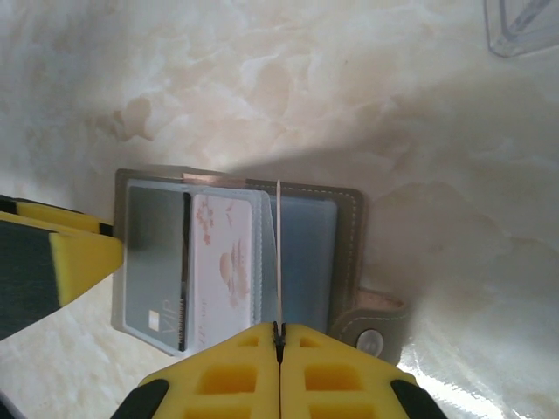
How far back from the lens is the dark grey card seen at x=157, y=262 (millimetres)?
186
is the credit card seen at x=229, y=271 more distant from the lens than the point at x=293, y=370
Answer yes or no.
yes
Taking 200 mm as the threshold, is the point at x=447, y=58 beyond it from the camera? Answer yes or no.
no
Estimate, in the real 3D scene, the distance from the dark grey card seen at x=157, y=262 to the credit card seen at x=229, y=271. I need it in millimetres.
58
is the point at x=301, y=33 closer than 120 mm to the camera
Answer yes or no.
no
